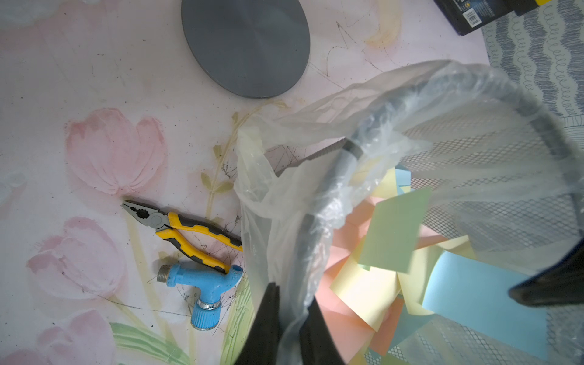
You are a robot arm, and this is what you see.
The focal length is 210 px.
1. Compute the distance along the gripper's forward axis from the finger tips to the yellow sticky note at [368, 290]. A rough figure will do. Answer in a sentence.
In the gripper's forward direction, the gap from the tips to the yellow sticky note at [368, 290] measures 7 cm.
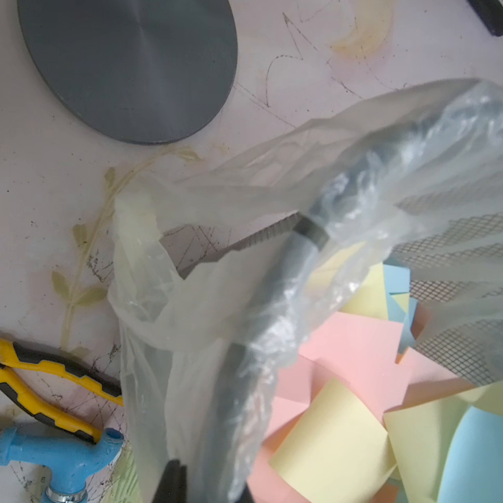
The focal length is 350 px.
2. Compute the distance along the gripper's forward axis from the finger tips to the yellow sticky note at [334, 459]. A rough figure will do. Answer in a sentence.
In the gripper's forward direction, the gap from the tips to the yellow sticky note at [334, 459] measures 7 cm.
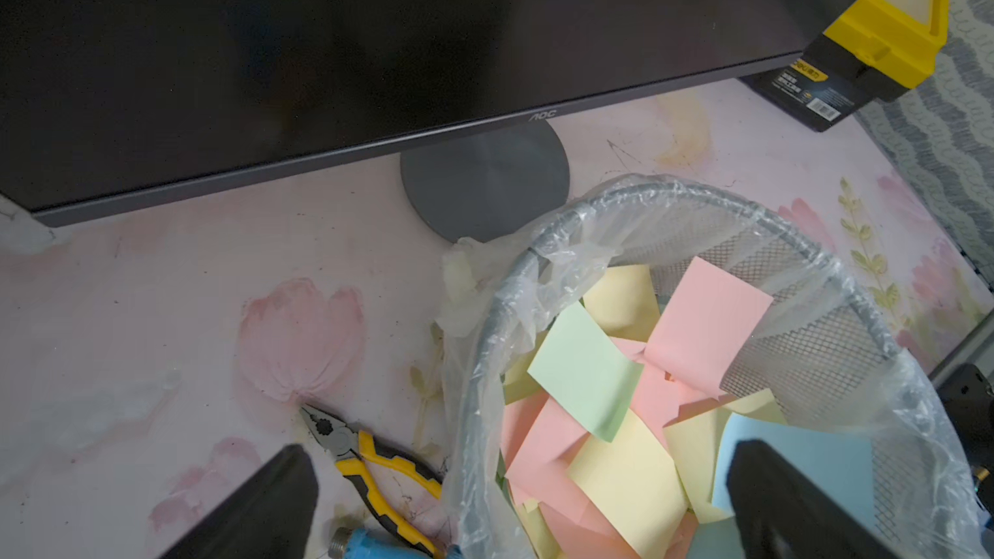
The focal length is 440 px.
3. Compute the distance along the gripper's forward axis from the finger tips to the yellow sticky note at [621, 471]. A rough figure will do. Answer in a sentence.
In the gripper's forward direction, the gap from the tips to the yellow sticky note at [621, 471] measures 10 cm.
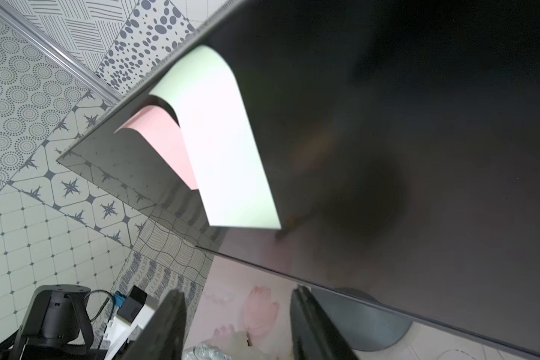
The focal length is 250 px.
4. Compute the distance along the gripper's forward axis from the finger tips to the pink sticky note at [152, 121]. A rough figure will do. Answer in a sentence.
In the gripper's forward direction, the gap from the tips to the pink sticky note at [152, 121] measures 8 cm.
